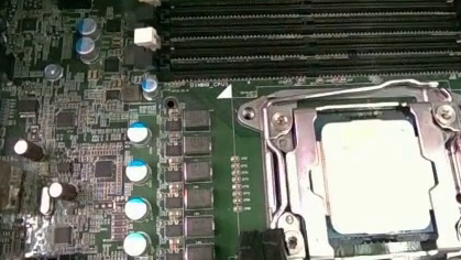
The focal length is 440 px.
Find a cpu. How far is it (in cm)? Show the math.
Location: (375, 172)
Opposite edges: (374, 119), (383, 232)
Apparent size = √((383 - 374)² + (232 - 119)²) = 113 px
True size ≈ 4.4 cm
Depth = focal length · true size / apparent size = 440 · 4.4 / 113 = 17.1 cm
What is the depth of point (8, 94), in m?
0.18
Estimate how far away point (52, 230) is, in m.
0.17
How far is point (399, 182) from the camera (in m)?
0.17
